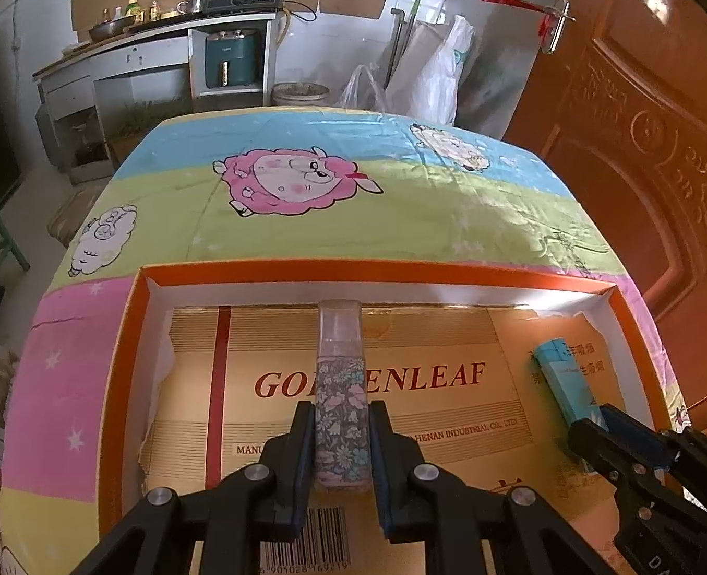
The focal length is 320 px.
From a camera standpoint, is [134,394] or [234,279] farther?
[234,279]

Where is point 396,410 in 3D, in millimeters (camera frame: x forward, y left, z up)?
(131, -19, -53)

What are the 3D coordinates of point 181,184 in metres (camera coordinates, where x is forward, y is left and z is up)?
(0.221, 0.135, 0.086)

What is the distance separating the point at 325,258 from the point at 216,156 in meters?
0.19

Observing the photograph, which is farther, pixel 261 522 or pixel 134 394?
pixel 134 394

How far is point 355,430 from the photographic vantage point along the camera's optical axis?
4.02 inches

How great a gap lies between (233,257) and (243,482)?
0.453 ft

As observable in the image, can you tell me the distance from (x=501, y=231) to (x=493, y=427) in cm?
16.6

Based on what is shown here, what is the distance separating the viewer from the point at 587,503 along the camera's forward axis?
0.356 ft

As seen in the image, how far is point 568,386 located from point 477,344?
6.1 cm

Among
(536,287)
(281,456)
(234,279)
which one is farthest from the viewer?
(536,287)

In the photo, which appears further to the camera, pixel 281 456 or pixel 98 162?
pixel 98 162

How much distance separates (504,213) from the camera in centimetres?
26.2

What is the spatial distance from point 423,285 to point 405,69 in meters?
1.33

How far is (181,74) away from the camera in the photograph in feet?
3.83

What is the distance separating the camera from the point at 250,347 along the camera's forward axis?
14.0 cm

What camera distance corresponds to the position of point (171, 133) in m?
0.29

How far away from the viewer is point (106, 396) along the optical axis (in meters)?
0.09

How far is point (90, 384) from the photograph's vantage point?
0.370ft

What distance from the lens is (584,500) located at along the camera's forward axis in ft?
0.36

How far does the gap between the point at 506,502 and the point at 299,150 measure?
291 mm

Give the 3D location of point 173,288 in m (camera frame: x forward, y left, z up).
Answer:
(0.135, 0.085, 0.002)

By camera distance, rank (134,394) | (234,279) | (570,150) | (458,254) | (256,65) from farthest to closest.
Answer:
(256,65), (570,150), (458,254), (234,279), (134,394)
